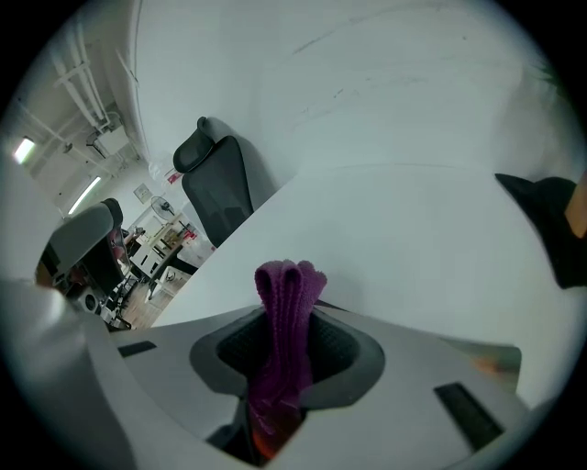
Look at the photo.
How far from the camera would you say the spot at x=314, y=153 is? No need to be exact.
The z-distance from the camera to the spot at x=314, y=153 is 36 cm.
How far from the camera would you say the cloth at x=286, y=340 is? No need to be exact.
The z-distance from the camera to the cloth at x=286, y=340 is 8 cm.
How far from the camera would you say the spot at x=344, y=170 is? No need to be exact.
The z-distance from the camera to the spot at x=344, y=170 is 33 cm.
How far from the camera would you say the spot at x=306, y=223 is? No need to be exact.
The z-distance from the camera to the spot at x=306, y=223 is 23 cm.
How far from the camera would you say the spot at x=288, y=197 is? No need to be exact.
The z-distance from the camera to the spot at x=288, y=197 is 34 cm.
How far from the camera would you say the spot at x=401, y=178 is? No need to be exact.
The z-distance from the camera to the spot at x=401, y=178 is 21 cm.
